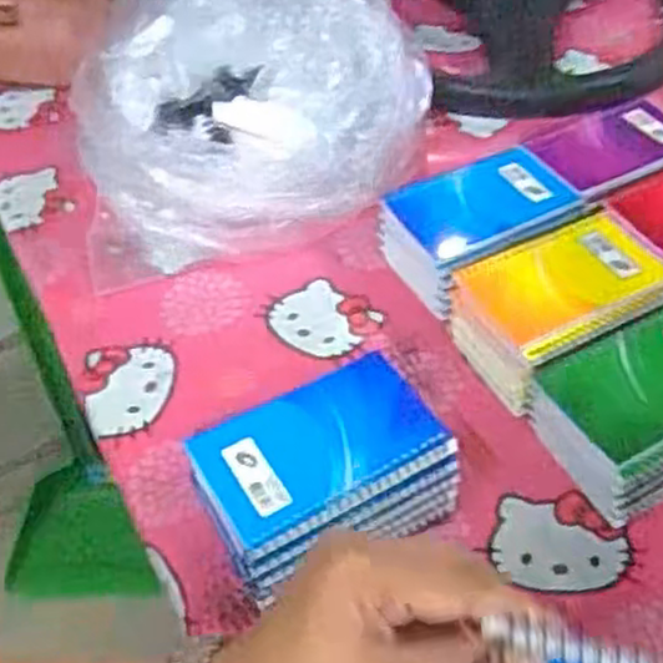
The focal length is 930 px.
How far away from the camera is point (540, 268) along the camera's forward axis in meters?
0.623

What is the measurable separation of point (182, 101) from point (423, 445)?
1.273 feet

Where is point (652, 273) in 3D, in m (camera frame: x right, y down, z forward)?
(0.218, -0.039, 0.620)

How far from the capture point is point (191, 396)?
64.8 centimetres

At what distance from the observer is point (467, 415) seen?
0.623 m

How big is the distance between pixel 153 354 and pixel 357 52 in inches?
11.17

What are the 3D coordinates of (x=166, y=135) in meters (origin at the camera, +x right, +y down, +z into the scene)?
(-0.127, -0.151, 0.713)

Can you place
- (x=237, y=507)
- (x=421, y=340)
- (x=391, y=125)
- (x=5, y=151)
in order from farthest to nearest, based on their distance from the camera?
(x=5, y=151) → (x=391, y=125) → (x=421, y=340) → (x=237, y=507)

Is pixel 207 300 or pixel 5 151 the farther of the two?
pixel 5 151

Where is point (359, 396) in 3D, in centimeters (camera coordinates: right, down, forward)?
(1.6, 3.8, 53.7)

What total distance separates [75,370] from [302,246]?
7.42 inches

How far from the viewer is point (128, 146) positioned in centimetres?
70.1

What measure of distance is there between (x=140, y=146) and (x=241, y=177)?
8.3 centimetres

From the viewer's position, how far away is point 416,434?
522 mm

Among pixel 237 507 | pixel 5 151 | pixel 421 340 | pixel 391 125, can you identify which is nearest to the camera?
pixel 237 507

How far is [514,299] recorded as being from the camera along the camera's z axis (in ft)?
2.000

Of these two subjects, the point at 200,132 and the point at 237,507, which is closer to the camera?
the point at 237,507

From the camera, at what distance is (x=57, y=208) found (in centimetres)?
78.5

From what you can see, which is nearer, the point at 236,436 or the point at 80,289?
the point at 236,436

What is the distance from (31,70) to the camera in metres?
0.880

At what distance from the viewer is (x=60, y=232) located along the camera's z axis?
76.8cm

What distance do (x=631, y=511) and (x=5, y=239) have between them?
1.720 ft

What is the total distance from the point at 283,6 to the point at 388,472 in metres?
0.411
